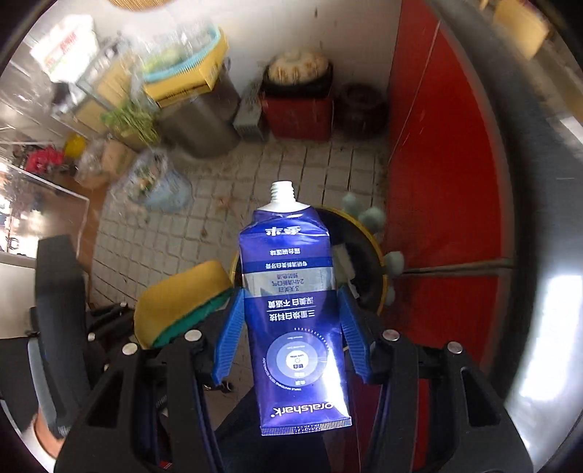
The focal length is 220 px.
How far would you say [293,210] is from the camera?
132 millimetres

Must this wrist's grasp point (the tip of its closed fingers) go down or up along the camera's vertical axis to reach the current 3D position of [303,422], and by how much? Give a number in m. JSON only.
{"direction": "down", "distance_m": 0.059}

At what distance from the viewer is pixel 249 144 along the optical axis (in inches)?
38.00

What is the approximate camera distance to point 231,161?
3.167ft

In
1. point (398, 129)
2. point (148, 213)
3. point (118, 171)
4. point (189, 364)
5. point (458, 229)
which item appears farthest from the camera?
point (148, 213)

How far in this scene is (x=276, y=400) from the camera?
9.6 centimetres

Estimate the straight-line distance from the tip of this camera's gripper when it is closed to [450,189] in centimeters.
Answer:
26.3

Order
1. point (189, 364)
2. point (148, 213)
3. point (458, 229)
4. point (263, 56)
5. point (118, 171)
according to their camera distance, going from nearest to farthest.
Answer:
point (189, 364) → point (458, 229) → point (263, 56) → point (118, 171) → point (148, 213)

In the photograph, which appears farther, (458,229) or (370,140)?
(370,140)

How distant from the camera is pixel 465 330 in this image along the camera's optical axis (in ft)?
0.519

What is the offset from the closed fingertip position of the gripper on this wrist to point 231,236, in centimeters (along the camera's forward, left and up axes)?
(77.1, 25.3, 5.1)

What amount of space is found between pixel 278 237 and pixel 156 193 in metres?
0.846

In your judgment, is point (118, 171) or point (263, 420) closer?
point (263, 420)

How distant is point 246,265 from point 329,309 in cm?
5.0

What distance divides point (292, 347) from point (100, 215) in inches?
65.08

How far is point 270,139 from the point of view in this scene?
95.1 cm

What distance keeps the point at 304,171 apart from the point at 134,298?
105.7 cm

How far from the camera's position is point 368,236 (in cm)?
35.4

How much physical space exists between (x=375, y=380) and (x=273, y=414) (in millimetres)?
66

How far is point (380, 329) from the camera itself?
0.260ft

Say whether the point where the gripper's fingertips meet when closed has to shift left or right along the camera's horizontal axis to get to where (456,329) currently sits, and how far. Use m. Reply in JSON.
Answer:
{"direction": "right", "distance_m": 0.174}

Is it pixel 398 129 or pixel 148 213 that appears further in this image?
pixel 148 213

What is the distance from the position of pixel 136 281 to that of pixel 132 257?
133 mm

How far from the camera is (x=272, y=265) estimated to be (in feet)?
0.384

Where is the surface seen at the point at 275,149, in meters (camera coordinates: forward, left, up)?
(0.938, 0.077, 0.400)

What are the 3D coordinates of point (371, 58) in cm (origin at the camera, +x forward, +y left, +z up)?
(60.5, -29.9, 68.9)

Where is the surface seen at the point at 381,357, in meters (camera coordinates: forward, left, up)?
(0.068, -0.032, -0.042)
